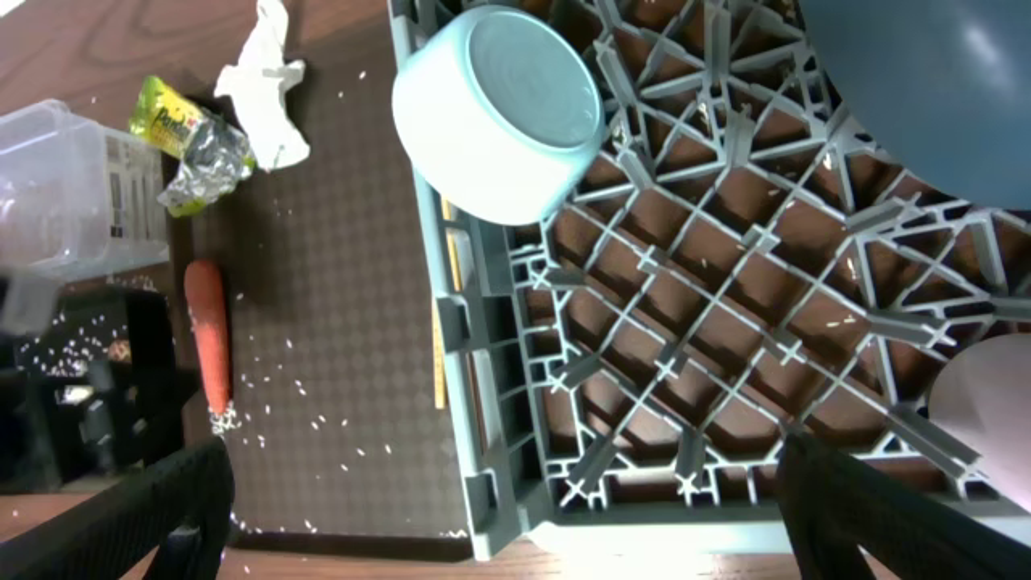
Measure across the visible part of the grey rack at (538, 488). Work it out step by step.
Real span ≈ 28.8 cm
Opposite edges: (431, 281), (1006, 269)
Span in the image = √((1006 - 431)² + (281 - 269)²) = 575 px
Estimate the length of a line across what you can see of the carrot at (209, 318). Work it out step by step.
Real span ≈ 13.3 cm
Opposite edges: (198, 260), (227, 409)
Span in the image = √((227 - 198)² + (409 - 260)²) = 152 px
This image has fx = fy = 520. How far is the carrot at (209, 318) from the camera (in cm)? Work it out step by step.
Depth = focal length · real span / span in the image = 520 · 13.3 / 152 = 45.5 cm
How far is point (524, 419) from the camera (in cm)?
34.4
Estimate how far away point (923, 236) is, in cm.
27.1
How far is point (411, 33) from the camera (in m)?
0.293
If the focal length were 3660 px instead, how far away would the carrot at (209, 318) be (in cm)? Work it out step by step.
Depth = focal length · real span / span in the image = 3660 · 13.3 / 152 = 320.2 cm
